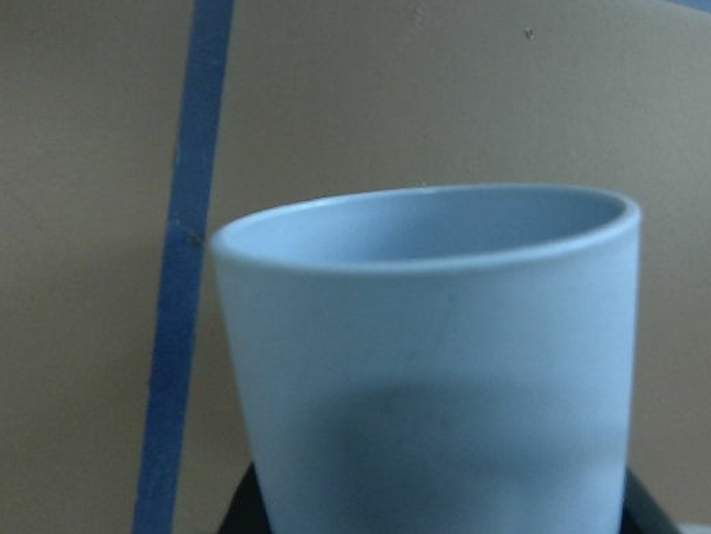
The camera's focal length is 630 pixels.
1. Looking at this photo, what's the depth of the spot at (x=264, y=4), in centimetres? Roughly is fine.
It's about 17 cm away.
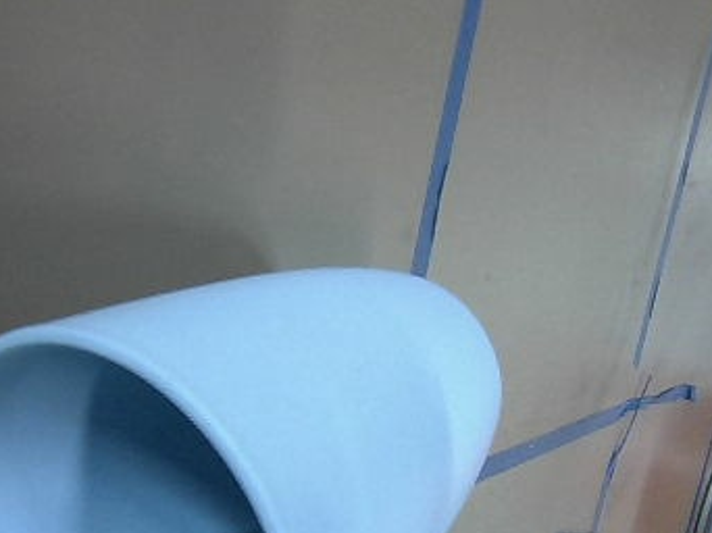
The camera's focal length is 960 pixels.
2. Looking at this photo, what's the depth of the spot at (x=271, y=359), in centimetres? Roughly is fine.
It's about 16 cm away.
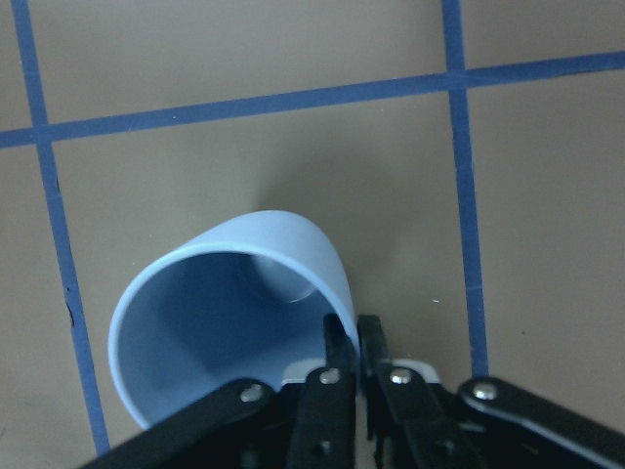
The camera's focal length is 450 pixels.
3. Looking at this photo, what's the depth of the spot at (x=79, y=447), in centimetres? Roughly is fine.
It's about 26 cm away.
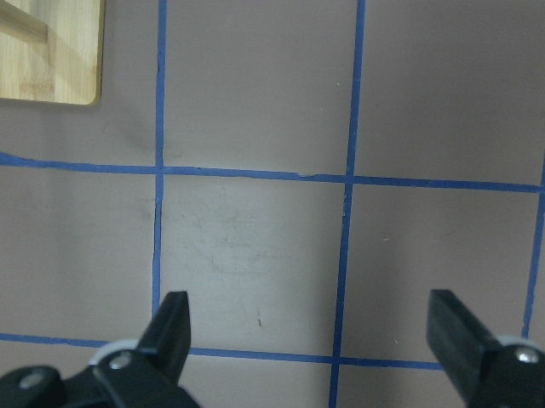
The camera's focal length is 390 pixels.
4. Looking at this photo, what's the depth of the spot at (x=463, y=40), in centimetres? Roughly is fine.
It's about 48 cm away.
